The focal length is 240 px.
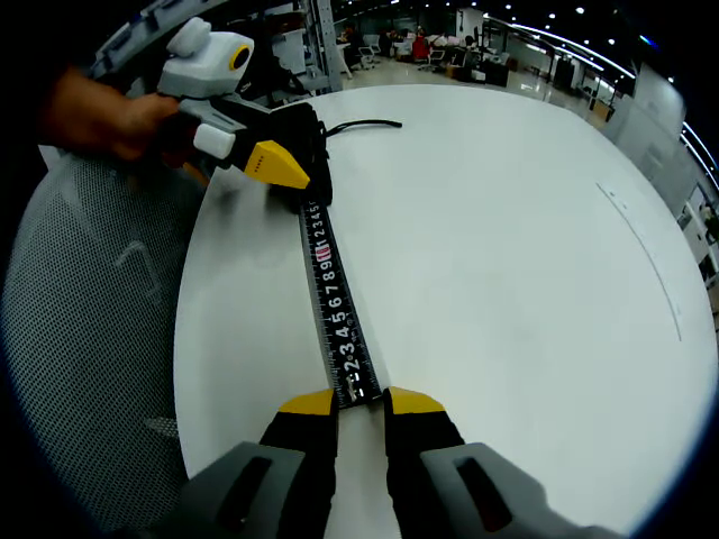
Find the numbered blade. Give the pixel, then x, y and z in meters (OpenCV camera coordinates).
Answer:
[335,304], at (-0.017, 0.017, 0.143)

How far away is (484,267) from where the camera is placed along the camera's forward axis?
0.163 m

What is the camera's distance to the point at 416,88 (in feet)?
1.346

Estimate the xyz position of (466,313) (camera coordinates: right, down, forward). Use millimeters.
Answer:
(69, 24, 147)

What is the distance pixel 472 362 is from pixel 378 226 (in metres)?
0.125

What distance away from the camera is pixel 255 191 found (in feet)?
0.773

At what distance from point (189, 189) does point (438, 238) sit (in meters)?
0.315

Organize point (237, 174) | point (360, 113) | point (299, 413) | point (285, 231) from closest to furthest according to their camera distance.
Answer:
point (299, 413) → point (285, 231) → point (237, 174) → point (360, 113)

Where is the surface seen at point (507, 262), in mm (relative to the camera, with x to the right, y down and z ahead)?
(114, -12, 164)

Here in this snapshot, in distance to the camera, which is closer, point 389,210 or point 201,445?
point 201,445

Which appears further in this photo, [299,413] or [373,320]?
[373,320]

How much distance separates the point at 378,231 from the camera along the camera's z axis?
0.615ft

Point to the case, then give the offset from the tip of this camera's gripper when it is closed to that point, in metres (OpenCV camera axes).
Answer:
[300, 142], offset (-0.054, -0.170, 0.038)

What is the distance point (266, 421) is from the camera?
0.120 metres

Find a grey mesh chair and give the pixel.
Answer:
(80, 336)

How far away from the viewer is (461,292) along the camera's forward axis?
0.155 metres

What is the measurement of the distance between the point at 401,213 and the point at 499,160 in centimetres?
17.4

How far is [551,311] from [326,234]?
18.5 centimetres

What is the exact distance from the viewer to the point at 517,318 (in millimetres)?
141

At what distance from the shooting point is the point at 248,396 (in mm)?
128
